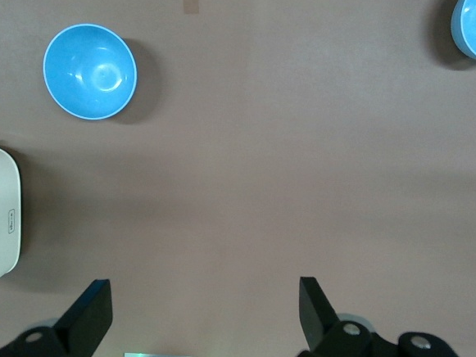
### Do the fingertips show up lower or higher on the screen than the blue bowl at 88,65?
lower

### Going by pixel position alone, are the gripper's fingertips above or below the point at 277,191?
below

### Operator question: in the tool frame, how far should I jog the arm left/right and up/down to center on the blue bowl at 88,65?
left 0.207 m, up 0.186 m

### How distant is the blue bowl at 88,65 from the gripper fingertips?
0.445 m

